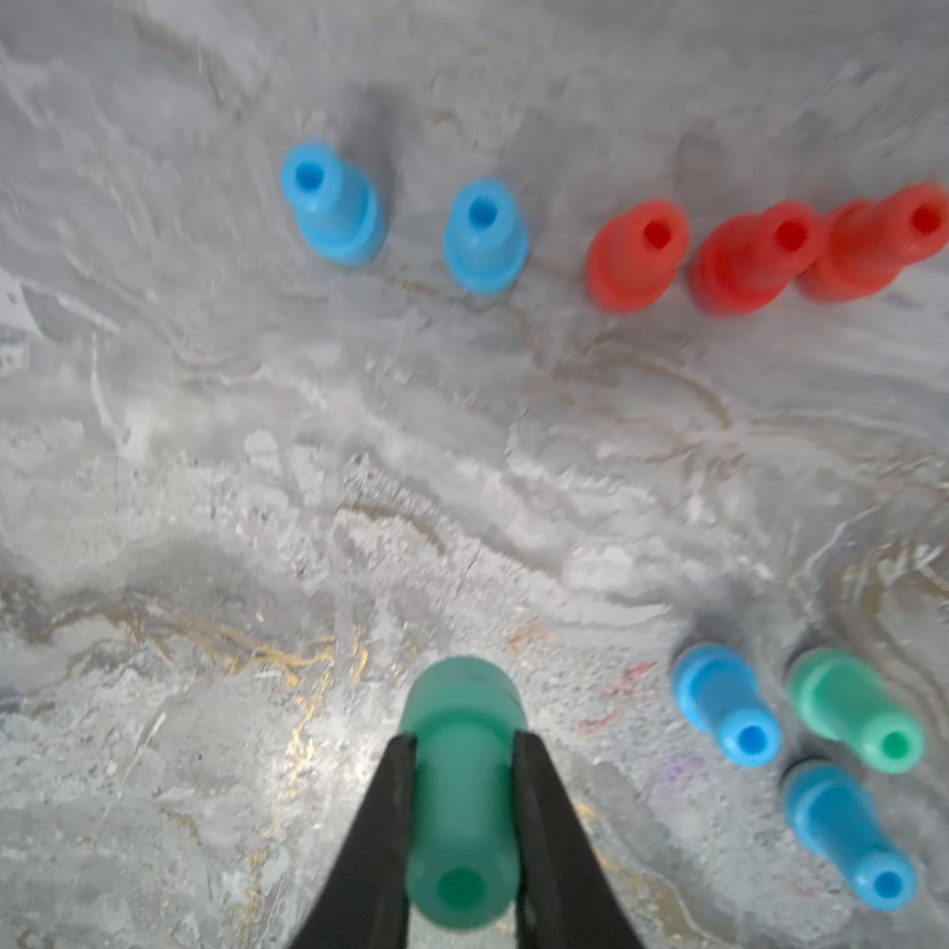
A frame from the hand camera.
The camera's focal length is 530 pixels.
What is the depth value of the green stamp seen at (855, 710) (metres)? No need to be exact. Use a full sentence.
In this image, the depth of the green stamp seen at (855, 710) is roughly 0.15 metres.
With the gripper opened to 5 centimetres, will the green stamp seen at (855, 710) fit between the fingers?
Yes
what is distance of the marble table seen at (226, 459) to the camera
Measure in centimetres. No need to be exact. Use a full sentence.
The depth of the marble table seen at (226, 459) is 19 centimetres.
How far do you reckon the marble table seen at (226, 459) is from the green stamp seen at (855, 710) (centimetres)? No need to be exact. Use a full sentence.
The Euclidean distance from the marble table seen at (226, 459) to the green stamp seen at (855, 710) measures 21 centimetres.
